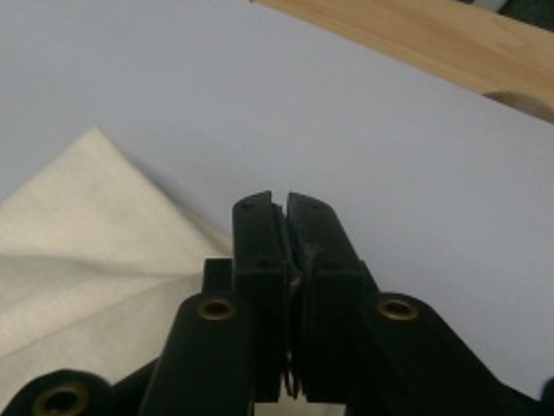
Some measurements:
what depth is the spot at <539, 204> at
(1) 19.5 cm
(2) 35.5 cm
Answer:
(1) 19.5 cm
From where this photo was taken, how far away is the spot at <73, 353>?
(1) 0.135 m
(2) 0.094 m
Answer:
(1) 0.135 m
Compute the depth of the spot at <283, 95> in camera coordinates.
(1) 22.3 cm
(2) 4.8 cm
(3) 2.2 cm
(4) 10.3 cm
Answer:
(1) 22.3 cm
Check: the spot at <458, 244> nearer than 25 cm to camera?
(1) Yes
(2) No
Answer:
(1) Yes
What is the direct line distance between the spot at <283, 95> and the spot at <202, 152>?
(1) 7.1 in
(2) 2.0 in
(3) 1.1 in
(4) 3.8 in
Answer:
(2) 2.0 in
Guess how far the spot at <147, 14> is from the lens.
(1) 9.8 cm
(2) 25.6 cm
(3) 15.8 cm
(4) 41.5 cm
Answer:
(2) 25.6 cm
